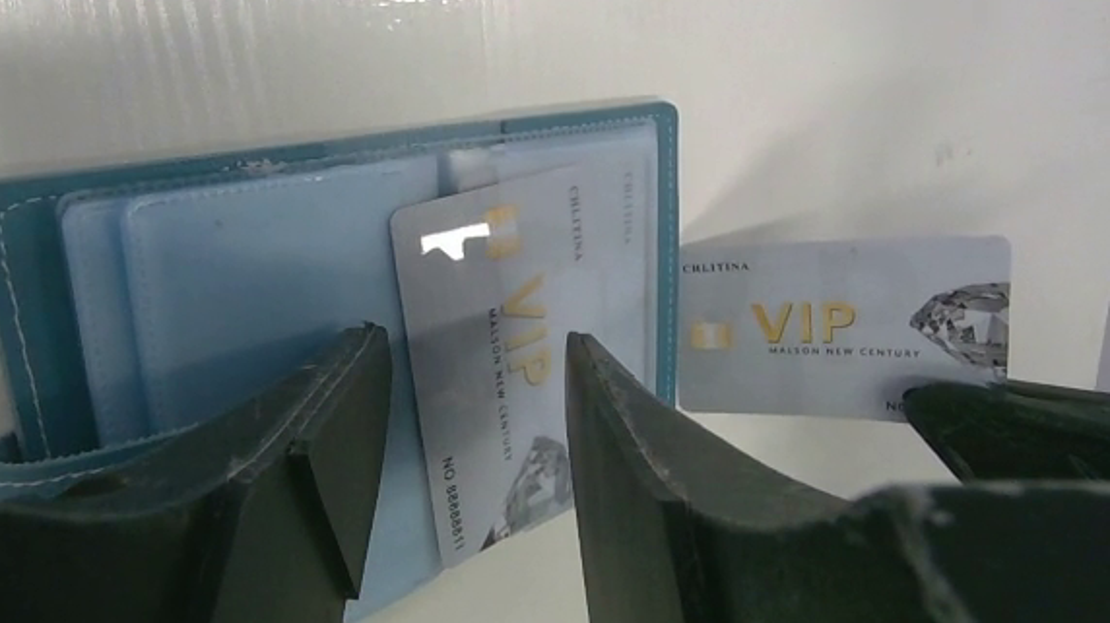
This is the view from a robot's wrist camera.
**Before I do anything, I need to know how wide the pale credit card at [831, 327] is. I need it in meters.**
0.049

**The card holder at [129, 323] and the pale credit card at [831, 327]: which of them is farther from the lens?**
pale credit card

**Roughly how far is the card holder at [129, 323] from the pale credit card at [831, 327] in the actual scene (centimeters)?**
17.3

